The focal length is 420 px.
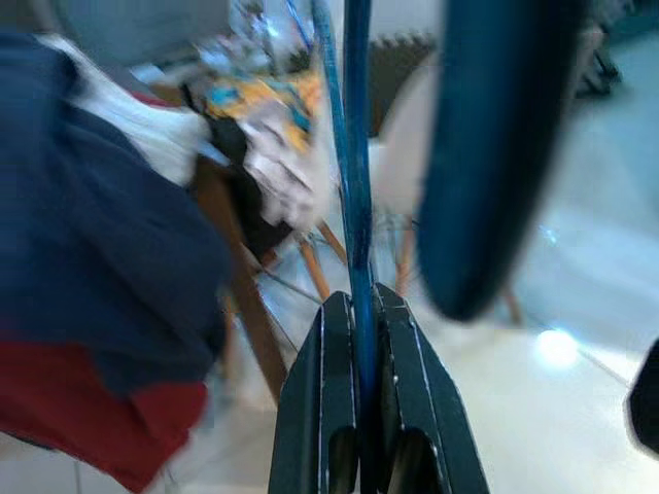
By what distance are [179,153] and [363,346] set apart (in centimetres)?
41.8

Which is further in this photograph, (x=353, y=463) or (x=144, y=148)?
(x=144, y=148)

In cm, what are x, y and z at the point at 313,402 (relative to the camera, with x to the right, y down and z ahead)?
(-0.3, 2.6, 7.0)

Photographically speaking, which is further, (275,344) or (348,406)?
(275,344)

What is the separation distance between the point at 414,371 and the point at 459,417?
0.010 metres

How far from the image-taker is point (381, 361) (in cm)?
7.9

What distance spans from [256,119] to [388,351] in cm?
68.9

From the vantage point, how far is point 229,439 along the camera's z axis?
2.823ft

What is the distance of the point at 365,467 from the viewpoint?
0.071 metres

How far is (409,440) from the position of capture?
2.58 inches

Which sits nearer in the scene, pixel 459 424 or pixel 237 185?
pixel 459 424

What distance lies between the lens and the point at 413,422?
0.066 m

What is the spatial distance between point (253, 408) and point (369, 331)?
35.75 inches

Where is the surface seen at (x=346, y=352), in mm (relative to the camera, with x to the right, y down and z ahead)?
(2, 20, 79)

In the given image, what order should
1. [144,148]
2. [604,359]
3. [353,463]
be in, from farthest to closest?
[604,359]
[144,148]
[353,463]

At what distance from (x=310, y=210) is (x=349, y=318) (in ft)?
2.175

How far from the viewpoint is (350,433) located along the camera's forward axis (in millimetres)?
67

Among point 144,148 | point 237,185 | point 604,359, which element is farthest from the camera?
point 604,359

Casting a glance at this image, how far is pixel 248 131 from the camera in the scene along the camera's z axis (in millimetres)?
699

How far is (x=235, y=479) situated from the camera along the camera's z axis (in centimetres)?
81.2

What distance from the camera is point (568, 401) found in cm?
85.2

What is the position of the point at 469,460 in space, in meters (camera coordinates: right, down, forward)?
(0.020, 0.032, 0.063)

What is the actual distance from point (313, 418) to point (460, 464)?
23 millimetres
